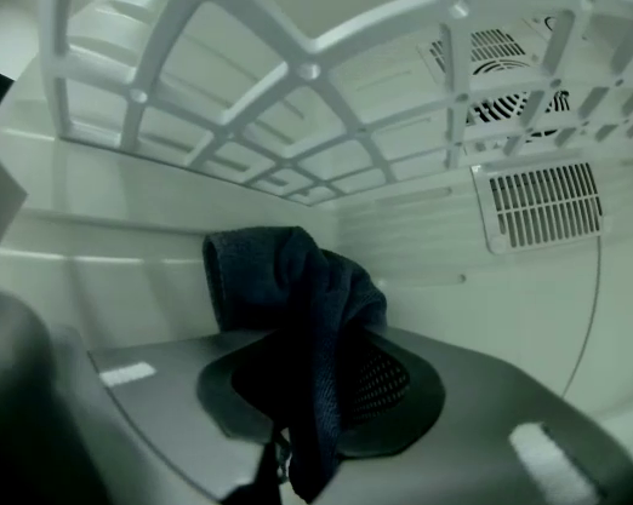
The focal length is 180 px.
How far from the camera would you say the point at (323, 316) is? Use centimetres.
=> 9.8 centimetres
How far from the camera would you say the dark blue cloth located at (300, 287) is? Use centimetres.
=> 10.4 centimetres
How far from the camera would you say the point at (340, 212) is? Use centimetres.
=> 15.1 centimetres
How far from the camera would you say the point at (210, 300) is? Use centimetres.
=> 9.1 centimetres
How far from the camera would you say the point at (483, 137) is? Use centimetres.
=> 5.1 centimetres
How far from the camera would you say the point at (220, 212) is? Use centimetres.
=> 8.3 centimetres
